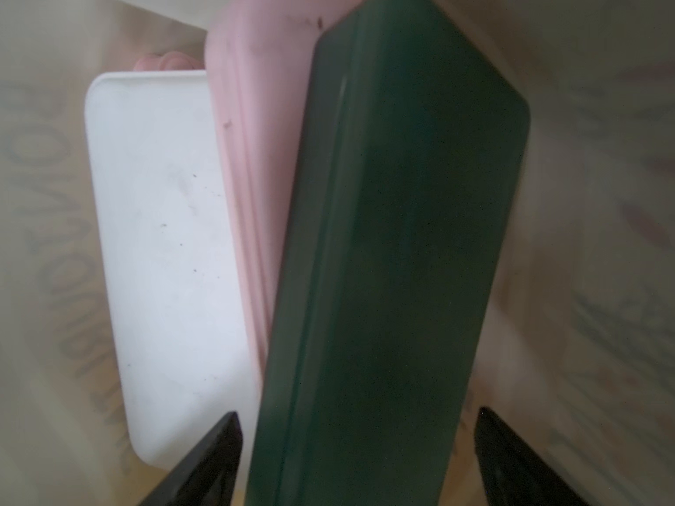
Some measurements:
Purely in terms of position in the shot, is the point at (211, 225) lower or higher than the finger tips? higher
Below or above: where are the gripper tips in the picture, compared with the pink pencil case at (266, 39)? below
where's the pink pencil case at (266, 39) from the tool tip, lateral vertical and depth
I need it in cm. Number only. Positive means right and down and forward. -2.2, -10.0, 2.8
